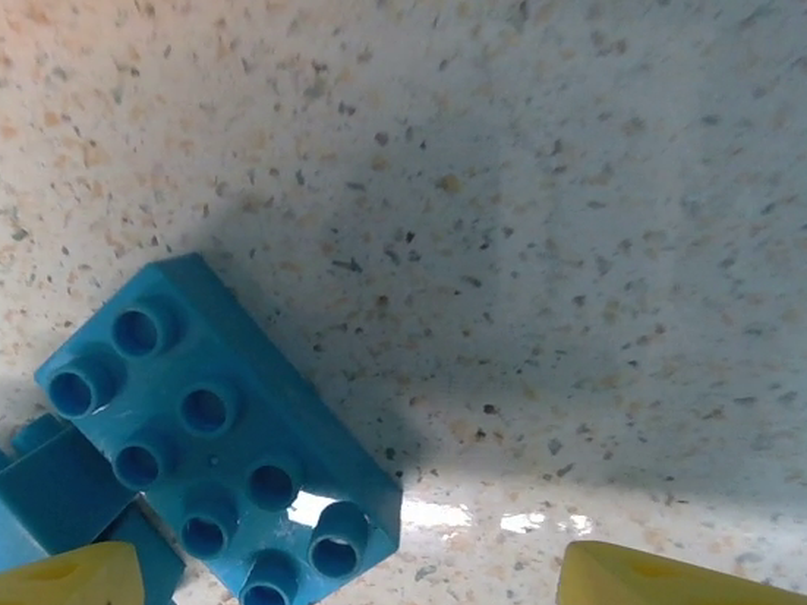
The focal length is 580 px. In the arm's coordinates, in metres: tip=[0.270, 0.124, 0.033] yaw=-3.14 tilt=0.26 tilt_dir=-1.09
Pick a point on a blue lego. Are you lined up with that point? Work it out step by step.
Blue lego: pixel (207, 424)
Spot straight below the gripper: (351, 560)
Gap right in the picture: about -0.024 m
Gap up in the picture: about 0.023 m
Picture right, in the arm's axes = (cos(yaw), sin(yaw)) = (cos(-3.14), sin(-3.14)) = (-1.000, -0.002)
Picture up, in the arm's axes = (-sin(yaw), cos(yaw)) = (0.002, -1.000)
Move = gap right * picture right + gap up * picture up = -0.024 * (-1.000, -0.002) + 0.023 * (0.002, -1.000) = (0.024, -0.023) m
Goal = tip + move = (0.270, 0.124) + (0.024, -0.023) = (0.294, 0.101) m
Distance to move = sqrt(0.024^2 + (-0.023)^2) = 0.033 m
Lined up (within 0.02 m)? 0.033 >= 0.02, so no
